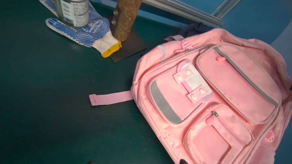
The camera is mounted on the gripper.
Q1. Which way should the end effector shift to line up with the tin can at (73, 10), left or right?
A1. left

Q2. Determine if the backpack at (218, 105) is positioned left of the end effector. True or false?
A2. false

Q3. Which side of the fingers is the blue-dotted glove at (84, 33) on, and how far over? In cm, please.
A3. 12.9 cm to the left

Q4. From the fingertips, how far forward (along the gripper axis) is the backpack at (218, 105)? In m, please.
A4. approx. 0.168 m

